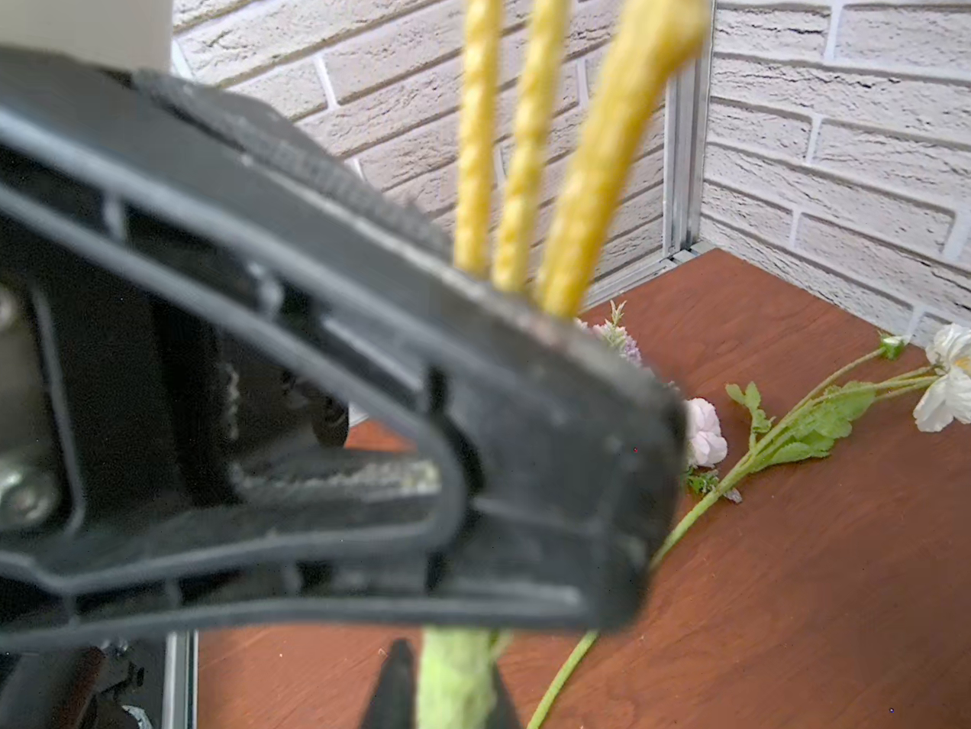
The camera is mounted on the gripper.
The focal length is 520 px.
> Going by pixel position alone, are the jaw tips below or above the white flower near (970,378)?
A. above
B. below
B
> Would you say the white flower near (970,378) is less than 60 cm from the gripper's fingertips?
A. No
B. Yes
B
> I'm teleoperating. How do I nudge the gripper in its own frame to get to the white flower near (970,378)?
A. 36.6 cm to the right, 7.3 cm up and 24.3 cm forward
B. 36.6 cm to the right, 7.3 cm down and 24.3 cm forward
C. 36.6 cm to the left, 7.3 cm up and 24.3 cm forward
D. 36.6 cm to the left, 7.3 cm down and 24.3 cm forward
B
